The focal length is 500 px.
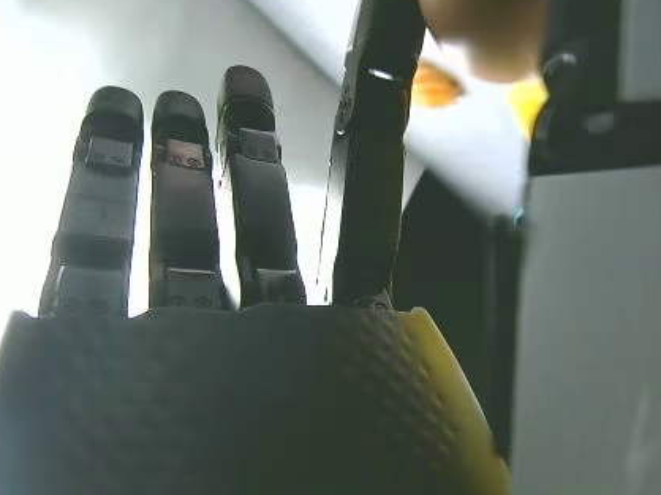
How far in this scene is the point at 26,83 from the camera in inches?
10.61

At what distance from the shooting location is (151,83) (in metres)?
0.314

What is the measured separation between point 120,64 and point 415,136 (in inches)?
10.02

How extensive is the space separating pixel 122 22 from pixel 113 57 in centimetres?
2.0

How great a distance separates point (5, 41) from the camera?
25.5 cm

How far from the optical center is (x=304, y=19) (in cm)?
31.3

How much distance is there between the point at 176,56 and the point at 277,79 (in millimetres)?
82

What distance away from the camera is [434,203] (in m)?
0.643

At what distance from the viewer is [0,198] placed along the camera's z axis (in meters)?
0.285

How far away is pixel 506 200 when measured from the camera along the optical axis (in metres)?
0.500

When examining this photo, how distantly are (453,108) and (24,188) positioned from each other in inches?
10.19

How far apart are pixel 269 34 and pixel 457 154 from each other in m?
0.181

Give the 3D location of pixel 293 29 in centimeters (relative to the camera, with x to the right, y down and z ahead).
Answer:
(-2.4, -14.5, 34.1)

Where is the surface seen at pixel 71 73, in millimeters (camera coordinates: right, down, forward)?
(-140, -94, 282)

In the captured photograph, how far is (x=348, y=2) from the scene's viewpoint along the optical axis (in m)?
0.255

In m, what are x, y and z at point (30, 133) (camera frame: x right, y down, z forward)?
(-0.162, -0.062, 0.281)

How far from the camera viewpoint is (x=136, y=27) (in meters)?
0.294
